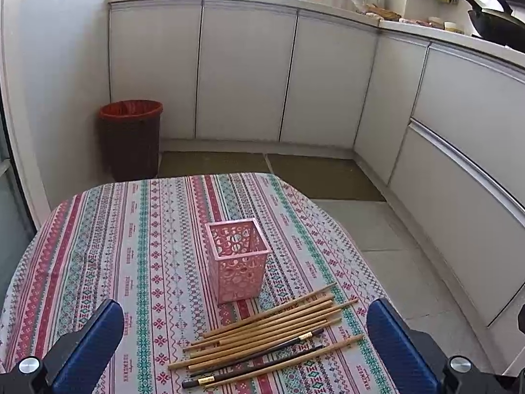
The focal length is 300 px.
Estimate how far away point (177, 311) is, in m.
0.42
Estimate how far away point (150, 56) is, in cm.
108.2
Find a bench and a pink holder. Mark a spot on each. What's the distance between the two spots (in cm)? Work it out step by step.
Bench: at (92, 252), depth ≈ 48.5 cm
Pink holder: at (237, 261), depth ≈ 39.4 cm
Difference in the image plane ≈ 26.5 cm
Depth difference = 48.5 - 39.4 = 9.1 cm
Straight-line distance = √(difference in the image plane² + depth difference²) = √(26.5² + 9.1²) = 28.0 cm
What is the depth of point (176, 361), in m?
0.35
